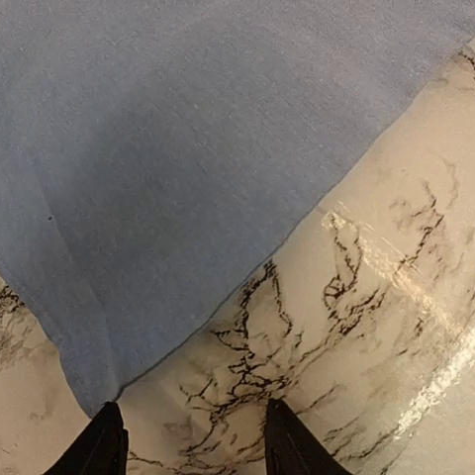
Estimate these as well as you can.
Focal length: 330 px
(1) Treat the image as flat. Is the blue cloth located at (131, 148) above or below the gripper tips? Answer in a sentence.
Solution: In the image, the blue cloth located at (131, 148) is above the gripper tips.
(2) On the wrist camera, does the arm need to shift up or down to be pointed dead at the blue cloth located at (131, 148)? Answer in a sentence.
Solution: As shown by the wrist cam, the gripper reaches the blue cloth in aim by moving up.
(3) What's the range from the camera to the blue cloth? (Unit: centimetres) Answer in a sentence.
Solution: In this image, the depth of the blue cloth is roughly 11.9 cm.
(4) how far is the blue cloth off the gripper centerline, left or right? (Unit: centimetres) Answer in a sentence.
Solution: In the left-right direction, the blue cloth is displaced from the claw by 2.3 cm to the left.
